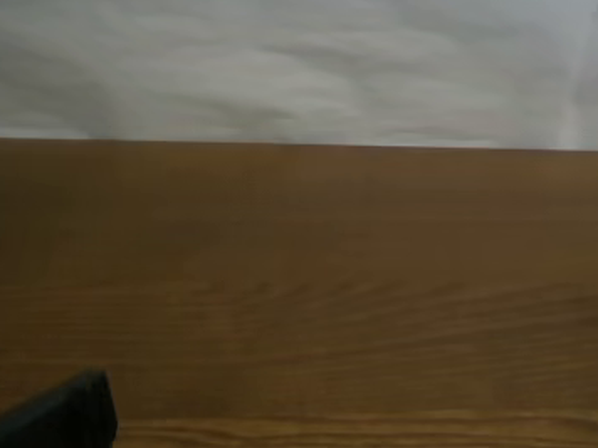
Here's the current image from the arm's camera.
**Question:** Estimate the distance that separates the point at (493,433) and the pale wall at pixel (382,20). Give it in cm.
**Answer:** approx 43 cm

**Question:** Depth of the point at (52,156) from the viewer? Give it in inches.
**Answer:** That's 25 in.

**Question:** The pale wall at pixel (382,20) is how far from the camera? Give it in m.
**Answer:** I'd estimate 0.57 m.

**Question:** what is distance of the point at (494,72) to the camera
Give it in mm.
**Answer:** Approximately 586 mm.

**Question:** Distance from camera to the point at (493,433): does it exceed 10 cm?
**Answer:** yep

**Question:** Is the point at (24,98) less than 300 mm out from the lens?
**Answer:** nope

